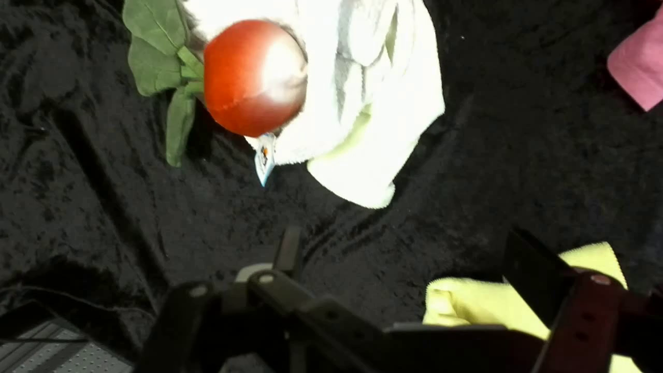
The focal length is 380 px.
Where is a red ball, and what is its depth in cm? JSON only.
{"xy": [248, 77], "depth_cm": 25.8}
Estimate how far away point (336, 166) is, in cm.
32.4
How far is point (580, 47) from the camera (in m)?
0.28
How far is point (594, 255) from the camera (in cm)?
29.1
